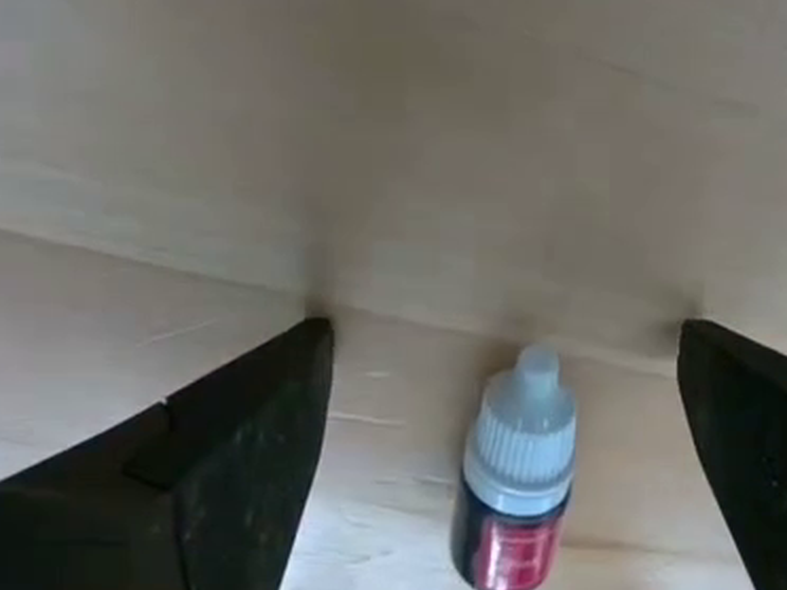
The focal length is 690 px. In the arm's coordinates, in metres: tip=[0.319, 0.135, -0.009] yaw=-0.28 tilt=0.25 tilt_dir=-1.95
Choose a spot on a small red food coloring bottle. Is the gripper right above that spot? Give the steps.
Small red food coloring bottle: pixel (521, 438)
Going straight down, the gripper lands at: (509, 346)
Error right in the picture: about 0.001 m
Error up in the picture: about -0.008 m
Picture right, in the arm's axes = (cos(yaw), sin(yaw)) = (cos(-0.28), sin(-0.28)) = (0.961, -0.276)
Picture up, in the arm's axes = (-sin(yaw), cos(yaw)) = (0.276, 0.961)
Move = error right * picture right + error up * picture up = 0.001 * (0.961, -0.276) + (-0.008) * (0.276, 0.961) = (-0.001, -0.008) m
Target = tip + move = (0.319, 0.135) + (-0.001, -0.008) = (0.318, 0.127) m
Distance to move = sqrt((-0.001)^2 + (-0.008)^2) = 0.008 m
Lined up (within 0.02 m)? 0.008 < 0.02, so yes
